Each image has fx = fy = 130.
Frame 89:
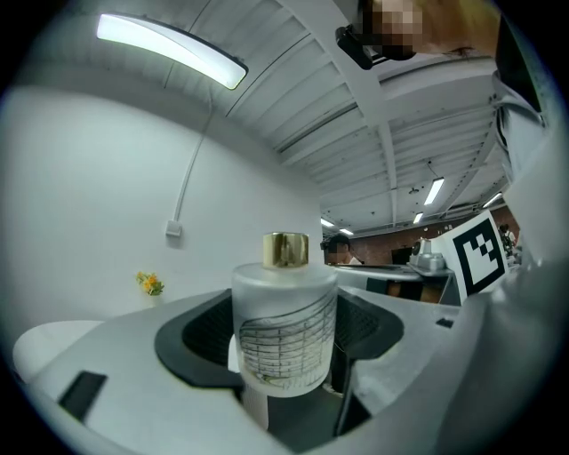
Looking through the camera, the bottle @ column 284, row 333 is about 0.06 metres away.
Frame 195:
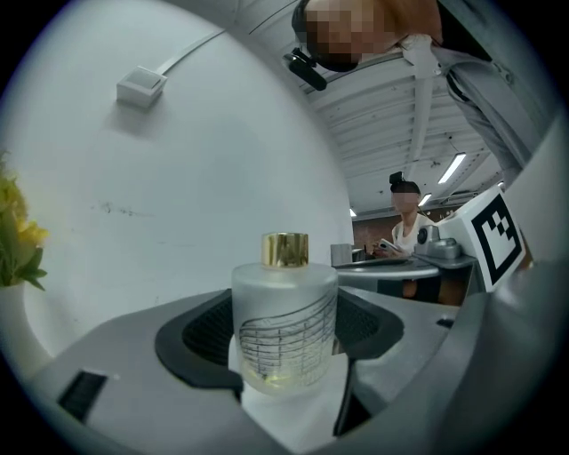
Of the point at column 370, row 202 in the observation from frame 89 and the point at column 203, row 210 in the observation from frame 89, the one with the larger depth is the point at column 370, row 202 in the observation from frame 89.
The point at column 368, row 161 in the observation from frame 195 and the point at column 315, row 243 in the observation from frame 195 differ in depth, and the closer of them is the point at column 315, row 243 in the observation from frame 195.
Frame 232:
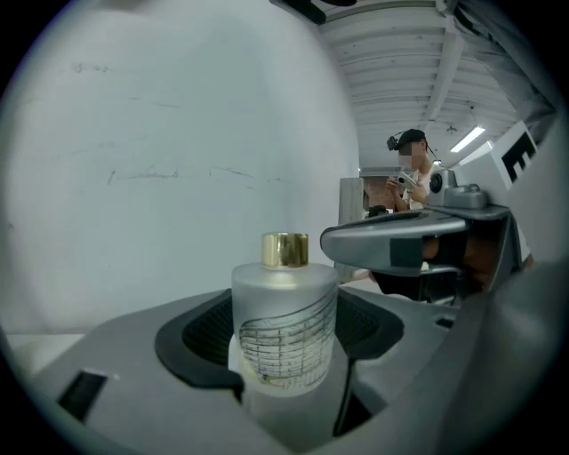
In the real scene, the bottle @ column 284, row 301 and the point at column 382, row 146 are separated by 4.67 metres, point to point.
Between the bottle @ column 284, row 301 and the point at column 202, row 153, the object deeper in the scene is the point at column 202, row 153.
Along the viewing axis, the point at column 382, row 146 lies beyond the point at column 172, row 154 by 2.86 metres.
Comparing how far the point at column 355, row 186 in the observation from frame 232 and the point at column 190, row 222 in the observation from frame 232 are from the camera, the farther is the point at column 355, row 186 in the observation from frame 232.
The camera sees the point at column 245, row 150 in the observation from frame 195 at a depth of 0.36 metres.
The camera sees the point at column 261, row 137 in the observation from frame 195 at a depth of 0.42 metres.
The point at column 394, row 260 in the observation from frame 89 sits 4.69 metres from the camera.
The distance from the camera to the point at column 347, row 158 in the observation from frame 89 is 1.89 metres.
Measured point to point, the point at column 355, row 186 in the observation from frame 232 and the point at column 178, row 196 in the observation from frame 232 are 0.79 metres apart.
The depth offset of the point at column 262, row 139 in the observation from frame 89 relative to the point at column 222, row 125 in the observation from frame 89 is 0.43 metres.
